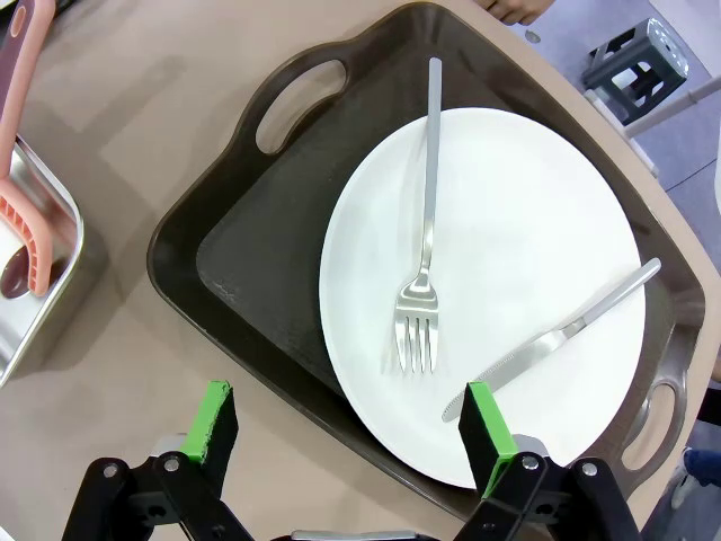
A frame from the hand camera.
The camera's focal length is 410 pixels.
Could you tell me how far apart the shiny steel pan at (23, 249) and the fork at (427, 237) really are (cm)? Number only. 24.1
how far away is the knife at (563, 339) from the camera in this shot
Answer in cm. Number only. 26.2
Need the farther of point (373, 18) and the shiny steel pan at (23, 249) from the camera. point (373, 18)
